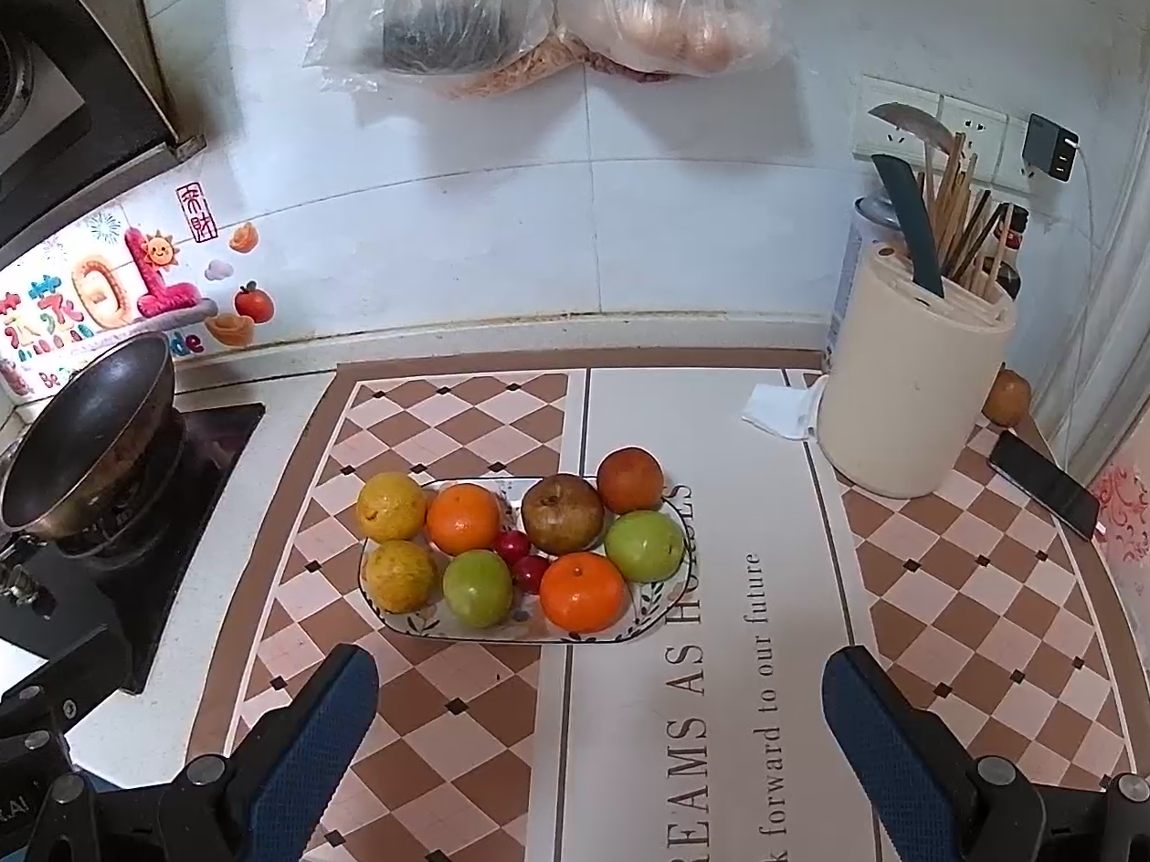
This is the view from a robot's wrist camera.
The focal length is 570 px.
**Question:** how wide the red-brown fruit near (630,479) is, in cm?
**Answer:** 5.3 cm

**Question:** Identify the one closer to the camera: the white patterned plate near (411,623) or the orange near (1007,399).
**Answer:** The white patterned plate

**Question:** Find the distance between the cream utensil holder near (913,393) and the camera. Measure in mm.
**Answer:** 406 mm

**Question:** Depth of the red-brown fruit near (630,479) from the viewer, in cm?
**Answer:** 43.2 cm

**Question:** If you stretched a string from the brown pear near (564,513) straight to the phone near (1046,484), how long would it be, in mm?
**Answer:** 522 mm

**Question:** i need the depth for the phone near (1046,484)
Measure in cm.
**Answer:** 47.7 cm

